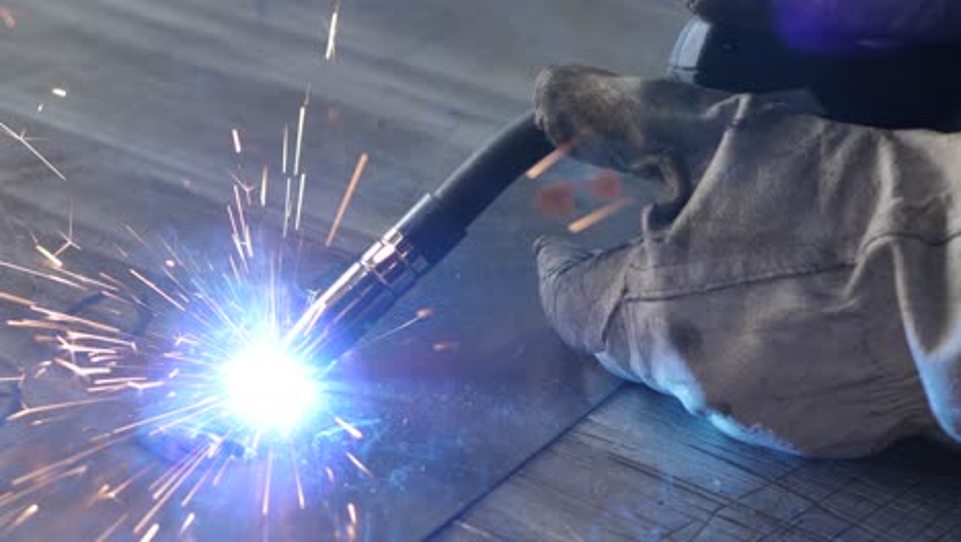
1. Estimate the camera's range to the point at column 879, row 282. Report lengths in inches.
About 25.8in from the camera.
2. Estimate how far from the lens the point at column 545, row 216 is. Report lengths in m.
0.918m.
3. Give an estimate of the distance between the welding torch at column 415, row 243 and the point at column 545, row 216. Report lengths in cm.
About 18.4cm, straight-line.
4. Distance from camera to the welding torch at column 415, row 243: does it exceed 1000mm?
No
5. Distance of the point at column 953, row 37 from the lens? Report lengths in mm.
Maybe 727mm.
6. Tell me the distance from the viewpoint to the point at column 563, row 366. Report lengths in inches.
Somewhere near 31.2in.
